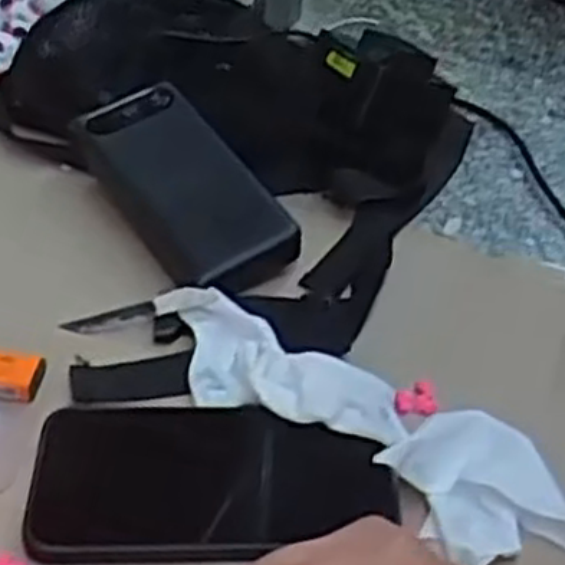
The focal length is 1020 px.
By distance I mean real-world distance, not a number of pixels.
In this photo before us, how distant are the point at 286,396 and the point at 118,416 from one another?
0.270 feet

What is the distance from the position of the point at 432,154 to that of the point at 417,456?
0.266 m

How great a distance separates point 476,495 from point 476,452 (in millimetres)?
22

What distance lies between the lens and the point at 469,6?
872mm

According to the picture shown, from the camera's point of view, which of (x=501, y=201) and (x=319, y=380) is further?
(x=501, y=201)

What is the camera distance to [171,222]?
607 millimetres

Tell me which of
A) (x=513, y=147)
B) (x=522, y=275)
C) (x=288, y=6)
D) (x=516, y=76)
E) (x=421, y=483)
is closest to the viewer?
(x=421, y=483)

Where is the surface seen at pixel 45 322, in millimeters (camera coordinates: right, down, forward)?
(-150, 25, 666)

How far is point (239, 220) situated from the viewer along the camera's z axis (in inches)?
23.61

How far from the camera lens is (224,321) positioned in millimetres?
537

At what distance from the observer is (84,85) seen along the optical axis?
0.646 metres

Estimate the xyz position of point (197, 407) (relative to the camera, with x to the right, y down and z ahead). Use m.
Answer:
(-0.041, 0.061, 0.515)

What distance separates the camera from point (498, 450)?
19.10 inches

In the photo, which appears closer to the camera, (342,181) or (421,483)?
(421,483)

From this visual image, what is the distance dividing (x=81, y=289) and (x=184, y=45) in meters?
0.168

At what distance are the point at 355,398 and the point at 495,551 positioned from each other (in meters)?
0.097

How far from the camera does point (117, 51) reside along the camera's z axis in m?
0.651

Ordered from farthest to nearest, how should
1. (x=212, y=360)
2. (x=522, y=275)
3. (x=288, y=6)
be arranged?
(x=288, y=6) → (x=522, y=275) → (x=212, y=360)

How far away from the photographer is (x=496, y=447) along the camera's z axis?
0.487 meters

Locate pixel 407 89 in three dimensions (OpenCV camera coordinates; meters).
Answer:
(0.080, -0.124, 0.646)

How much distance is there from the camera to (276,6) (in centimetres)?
91.5

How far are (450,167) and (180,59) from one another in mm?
194

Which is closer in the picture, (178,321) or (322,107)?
(178,321)
